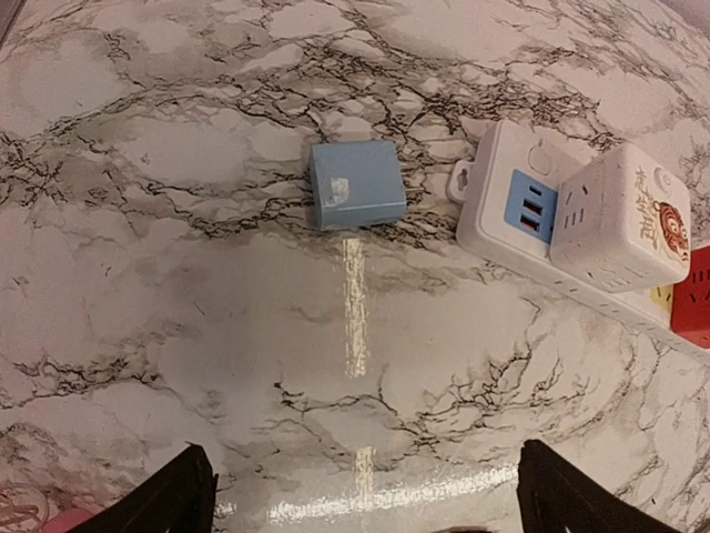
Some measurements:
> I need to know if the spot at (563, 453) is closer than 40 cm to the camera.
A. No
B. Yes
B
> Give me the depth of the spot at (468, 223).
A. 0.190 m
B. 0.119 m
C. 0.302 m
A
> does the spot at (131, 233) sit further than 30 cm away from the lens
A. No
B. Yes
A
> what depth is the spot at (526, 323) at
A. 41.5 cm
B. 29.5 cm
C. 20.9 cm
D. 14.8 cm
C
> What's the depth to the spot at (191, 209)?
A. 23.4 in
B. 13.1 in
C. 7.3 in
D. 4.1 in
C
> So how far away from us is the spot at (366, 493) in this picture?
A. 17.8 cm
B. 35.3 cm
A
